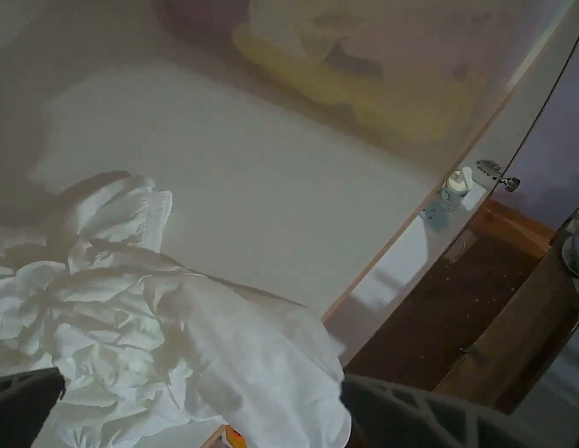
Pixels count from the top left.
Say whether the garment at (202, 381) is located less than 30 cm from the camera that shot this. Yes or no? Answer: yes
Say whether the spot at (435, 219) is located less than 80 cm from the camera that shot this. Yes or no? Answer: no
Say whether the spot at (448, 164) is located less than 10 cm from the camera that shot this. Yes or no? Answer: no
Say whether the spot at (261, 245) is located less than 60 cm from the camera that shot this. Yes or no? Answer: yes
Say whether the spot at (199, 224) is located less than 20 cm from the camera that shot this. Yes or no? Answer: no
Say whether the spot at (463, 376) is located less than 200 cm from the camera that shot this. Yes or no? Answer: yes
